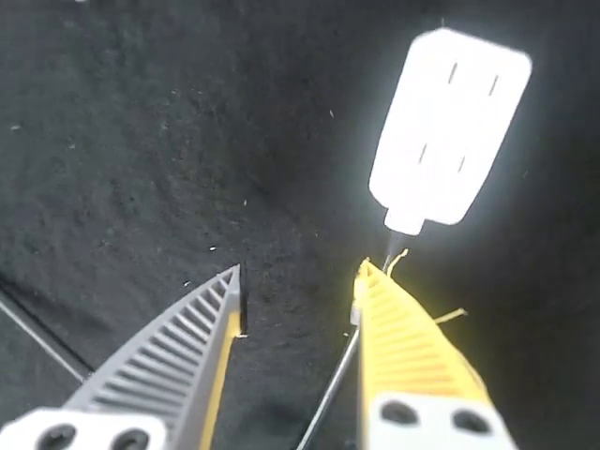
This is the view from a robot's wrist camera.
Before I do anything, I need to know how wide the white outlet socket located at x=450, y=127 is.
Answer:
Approximately 3.3 cm.
